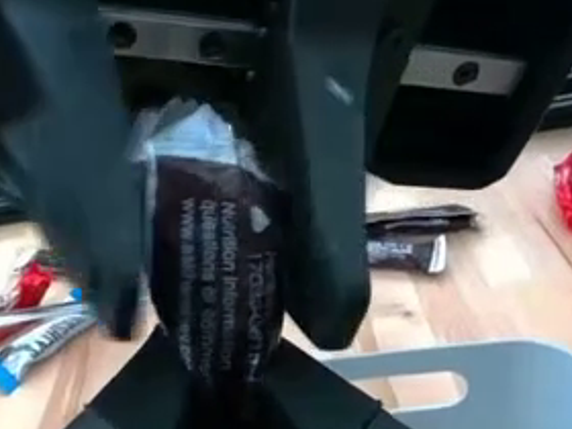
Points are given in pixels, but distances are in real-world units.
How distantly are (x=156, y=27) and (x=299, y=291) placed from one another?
7.1 cm

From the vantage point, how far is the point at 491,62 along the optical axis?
16.5 cm

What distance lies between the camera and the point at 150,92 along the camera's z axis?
0.485 feet

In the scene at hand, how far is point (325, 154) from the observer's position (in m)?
0.102

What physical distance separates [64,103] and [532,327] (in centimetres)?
35.9

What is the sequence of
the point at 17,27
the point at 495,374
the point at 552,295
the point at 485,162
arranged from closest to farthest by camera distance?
the point at 17,27, the point at 485,162, the point at 495,374, the point at 552,295

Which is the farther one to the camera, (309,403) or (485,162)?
(485,162)

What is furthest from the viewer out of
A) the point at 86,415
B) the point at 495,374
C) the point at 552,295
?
the point at 552,295

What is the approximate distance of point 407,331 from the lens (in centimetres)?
40.8

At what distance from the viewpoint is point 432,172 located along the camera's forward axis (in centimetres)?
18.0

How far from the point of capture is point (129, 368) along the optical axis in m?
0.084

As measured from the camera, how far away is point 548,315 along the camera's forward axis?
40.8 cm

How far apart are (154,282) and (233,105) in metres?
0.076

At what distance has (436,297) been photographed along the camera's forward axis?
0.433 metres

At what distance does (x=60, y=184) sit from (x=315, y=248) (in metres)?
0.036

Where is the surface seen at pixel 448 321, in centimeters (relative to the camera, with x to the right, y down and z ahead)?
(9.2, 6.4, 41.3)

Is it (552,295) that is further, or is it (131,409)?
(552,295)

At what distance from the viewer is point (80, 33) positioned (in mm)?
103

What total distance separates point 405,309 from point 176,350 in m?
0.352

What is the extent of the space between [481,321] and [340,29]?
318 millimetres

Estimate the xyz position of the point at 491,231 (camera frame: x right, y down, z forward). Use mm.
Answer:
(136, 12, 488)

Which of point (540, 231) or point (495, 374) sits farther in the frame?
point (540, 231)

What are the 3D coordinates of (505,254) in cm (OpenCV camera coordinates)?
(13.8, 2.6, 46.3)
